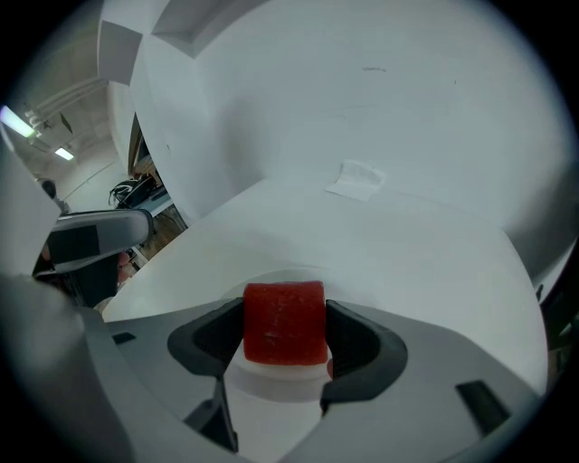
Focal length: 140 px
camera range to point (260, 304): 0.085 m
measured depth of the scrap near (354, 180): 0.314 m
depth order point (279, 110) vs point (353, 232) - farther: Point (279, 110)
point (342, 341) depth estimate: 0.064 m
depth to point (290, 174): 0.405 m
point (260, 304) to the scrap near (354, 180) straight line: 0.345 m
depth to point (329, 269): 0.172 m
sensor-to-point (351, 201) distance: 0.282 m
